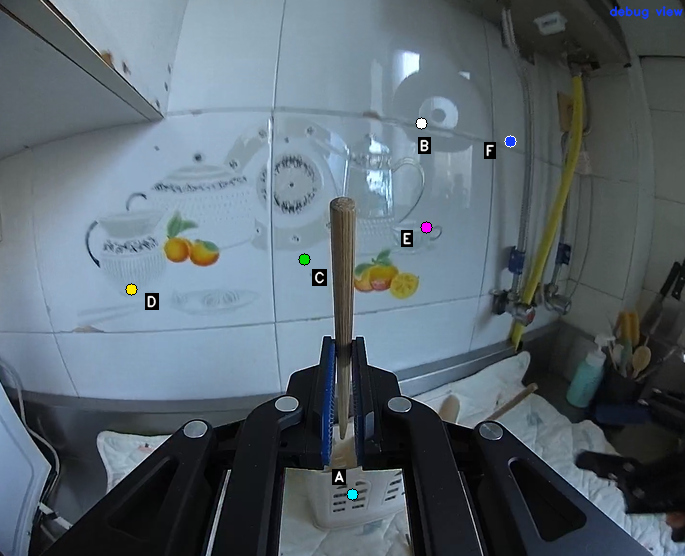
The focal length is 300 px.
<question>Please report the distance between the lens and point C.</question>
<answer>About 0.347 meters</answer>
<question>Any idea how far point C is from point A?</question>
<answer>About 0.272 meters</answer>
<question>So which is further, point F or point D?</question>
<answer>Point F</answer>
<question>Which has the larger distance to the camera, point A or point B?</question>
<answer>Point B</answer>
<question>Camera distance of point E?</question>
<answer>About 0.390 meters</answer>
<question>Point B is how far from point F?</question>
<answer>About 0.187 meters</answer>
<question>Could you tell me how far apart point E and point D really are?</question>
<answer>About 0.387 meters</answer>
